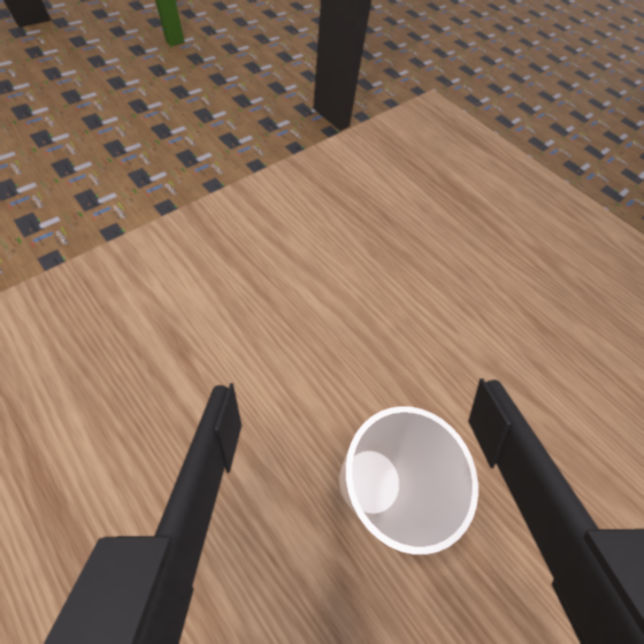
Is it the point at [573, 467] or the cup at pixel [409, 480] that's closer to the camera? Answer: The cup at pixel [409, 480].
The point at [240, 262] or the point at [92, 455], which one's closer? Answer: The point at [92, 455].
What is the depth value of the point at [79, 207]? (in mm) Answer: Approximately 1228 millimetres.
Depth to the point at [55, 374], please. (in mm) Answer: Approximately 315 millimetres.
